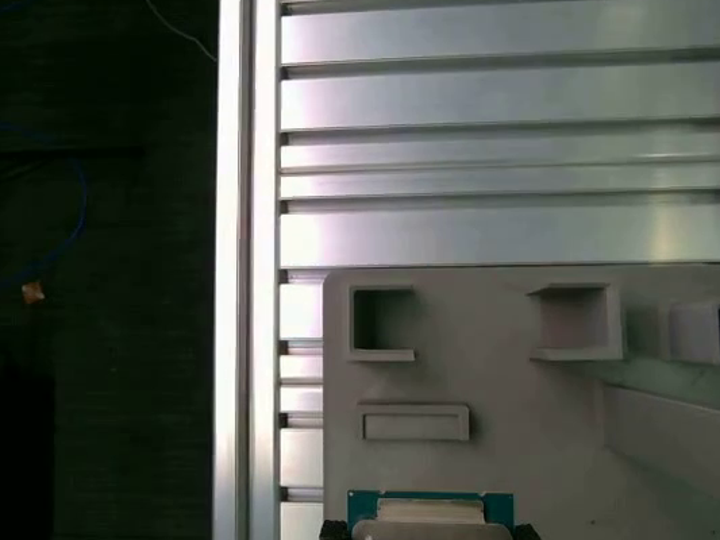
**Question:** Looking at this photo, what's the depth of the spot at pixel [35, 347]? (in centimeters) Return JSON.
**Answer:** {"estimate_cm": 113.9}

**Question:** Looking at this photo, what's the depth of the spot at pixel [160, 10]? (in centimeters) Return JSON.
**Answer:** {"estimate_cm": 123.4}

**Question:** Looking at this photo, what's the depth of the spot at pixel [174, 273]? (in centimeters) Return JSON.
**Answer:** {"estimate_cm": 114.6}

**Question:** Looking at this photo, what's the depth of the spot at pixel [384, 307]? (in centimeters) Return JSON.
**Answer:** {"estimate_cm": 28.8}

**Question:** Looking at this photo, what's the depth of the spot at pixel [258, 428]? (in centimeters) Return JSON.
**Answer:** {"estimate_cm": 28.9}

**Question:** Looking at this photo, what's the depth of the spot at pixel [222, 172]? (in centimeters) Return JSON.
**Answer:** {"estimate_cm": 30.5}

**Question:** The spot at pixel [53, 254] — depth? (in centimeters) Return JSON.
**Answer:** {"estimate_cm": 116.5}

